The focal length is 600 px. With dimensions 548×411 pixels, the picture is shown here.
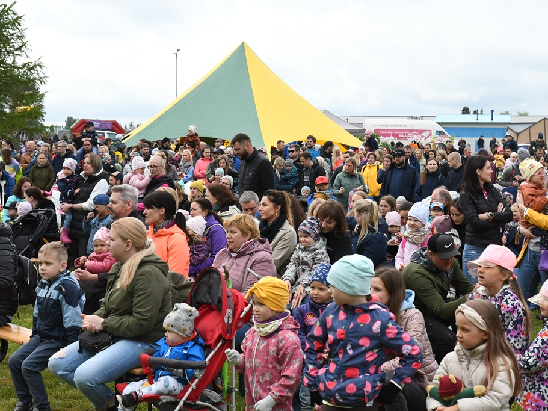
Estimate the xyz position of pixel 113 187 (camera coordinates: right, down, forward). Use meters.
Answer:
(-1.71, -0.19, 6.39)

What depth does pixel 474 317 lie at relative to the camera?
3565 millimetres

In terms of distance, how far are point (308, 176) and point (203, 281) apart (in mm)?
7911

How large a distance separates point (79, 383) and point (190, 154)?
10.2 metres

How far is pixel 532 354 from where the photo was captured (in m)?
4.06

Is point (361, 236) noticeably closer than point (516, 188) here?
Yes

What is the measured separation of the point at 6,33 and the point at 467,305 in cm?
2691

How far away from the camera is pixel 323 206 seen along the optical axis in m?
5.65

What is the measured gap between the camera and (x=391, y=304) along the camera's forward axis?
4191mm

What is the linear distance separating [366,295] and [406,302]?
762 mm

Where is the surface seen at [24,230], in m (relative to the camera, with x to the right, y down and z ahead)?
(-3.59, 0.36, 8.57)

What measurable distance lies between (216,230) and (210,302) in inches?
69.1

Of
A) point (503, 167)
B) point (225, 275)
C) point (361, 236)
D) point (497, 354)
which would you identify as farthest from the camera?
point (503, 167)

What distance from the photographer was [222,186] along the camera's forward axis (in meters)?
7.31

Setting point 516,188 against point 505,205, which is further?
point 516,188

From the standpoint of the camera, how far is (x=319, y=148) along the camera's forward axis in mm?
17590

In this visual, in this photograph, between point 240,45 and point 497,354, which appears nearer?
point 497,354

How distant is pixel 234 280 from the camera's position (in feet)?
18.0

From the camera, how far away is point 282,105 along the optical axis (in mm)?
19315

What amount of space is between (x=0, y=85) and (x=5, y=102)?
824mm

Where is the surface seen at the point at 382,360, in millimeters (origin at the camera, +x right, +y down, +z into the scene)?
(648, 925, 3582)

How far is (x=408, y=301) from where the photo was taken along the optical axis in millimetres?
4294

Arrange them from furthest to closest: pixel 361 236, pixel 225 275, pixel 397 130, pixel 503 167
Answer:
1. pixel 397 130
2. pixel 503 167
3. pixel 361 236
4. pixel 225 275
